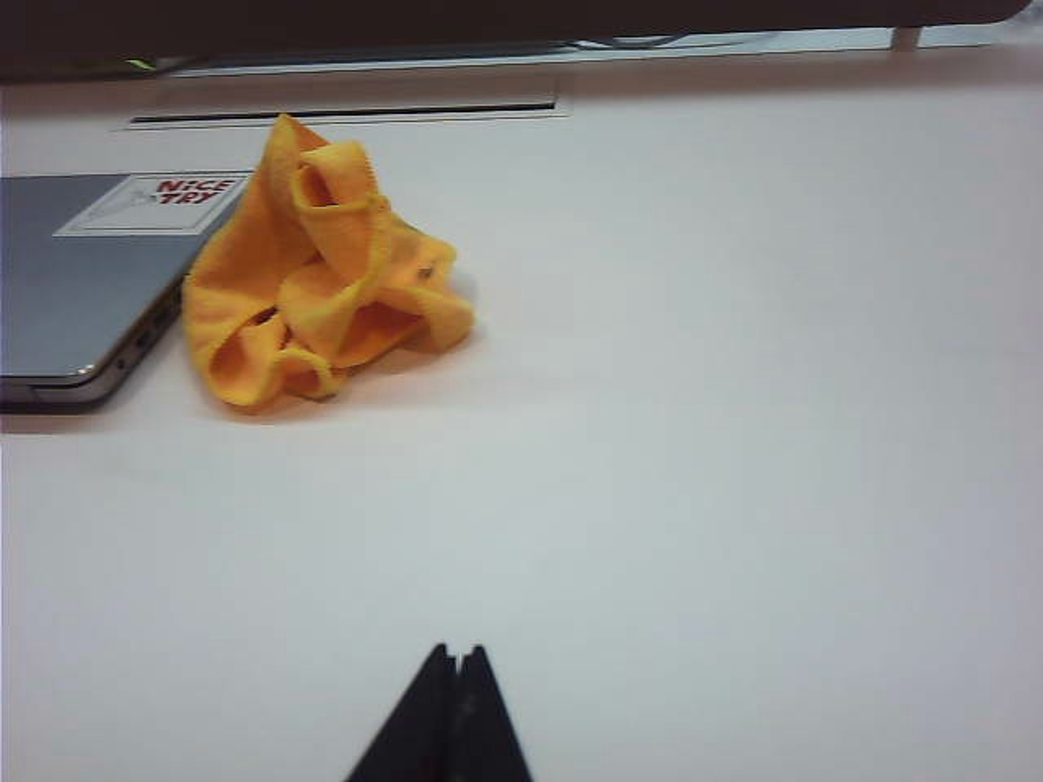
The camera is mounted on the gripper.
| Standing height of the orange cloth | 0.076 meters |
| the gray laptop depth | 0.393 meters |
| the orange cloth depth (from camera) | 0.352 meters |
